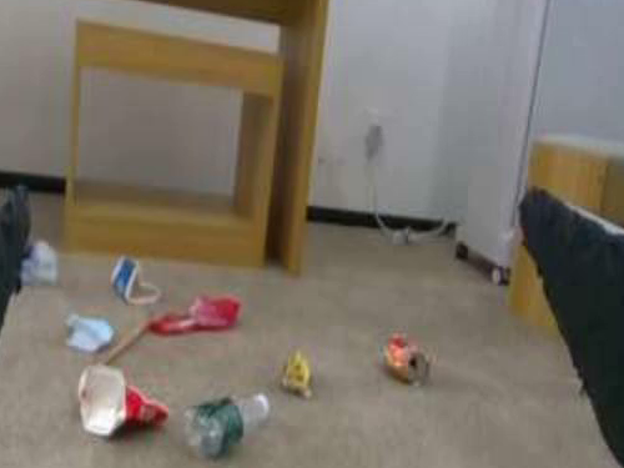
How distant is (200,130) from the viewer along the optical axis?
225.3 cm

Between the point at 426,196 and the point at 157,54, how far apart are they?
138.9cm

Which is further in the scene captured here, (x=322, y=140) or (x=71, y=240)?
(x=322, y=140)

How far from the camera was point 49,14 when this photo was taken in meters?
2.012

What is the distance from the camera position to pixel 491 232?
2.196 m

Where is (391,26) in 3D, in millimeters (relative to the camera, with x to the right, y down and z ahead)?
(307, -623, 2448)

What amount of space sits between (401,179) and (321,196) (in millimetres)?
352

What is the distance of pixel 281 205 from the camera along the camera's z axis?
6.031ft

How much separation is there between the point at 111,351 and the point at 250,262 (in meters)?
0.686

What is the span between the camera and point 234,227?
5.699ft

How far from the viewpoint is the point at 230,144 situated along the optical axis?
2303mm

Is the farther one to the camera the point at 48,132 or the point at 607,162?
the point at 48,132

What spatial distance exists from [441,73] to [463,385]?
1.422 meters

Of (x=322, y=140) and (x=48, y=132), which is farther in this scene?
(x=322, y=140)

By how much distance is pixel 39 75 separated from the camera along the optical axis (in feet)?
6.657

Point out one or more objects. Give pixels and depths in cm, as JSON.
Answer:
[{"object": "cup", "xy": [115, 401], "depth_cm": 90.1}]

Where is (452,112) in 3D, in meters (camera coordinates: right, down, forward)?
(0.574, -0.382, 2.602)

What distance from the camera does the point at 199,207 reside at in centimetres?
187.3
